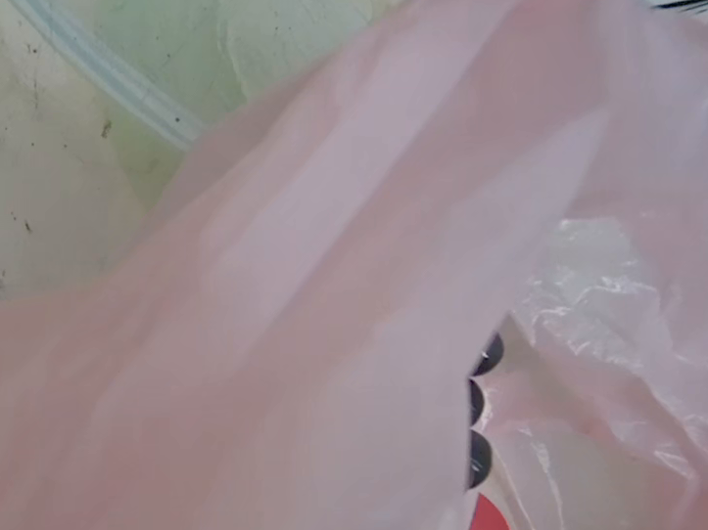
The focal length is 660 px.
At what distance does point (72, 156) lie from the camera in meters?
0.215

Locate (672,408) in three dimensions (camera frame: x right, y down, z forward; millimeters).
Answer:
(99, 48, 269)

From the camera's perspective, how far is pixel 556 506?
0.931 ft

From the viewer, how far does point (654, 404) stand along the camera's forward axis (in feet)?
0.887

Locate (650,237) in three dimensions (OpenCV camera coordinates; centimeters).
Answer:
(8.5, -0.5, 25.5)

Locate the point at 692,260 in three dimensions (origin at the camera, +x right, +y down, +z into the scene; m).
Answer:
(0.098, 0.002, 0.258)

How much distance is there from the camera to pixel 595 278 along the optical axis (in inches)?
10.10

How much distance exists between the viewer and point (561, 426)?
27.9 cm

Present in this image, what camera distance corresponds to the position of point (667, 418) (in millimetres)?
270

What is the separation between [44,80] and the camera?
0.219 metres

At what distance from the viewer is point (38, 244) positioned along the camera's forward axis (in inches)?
7.58

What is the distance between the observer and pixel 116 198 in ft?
0.726
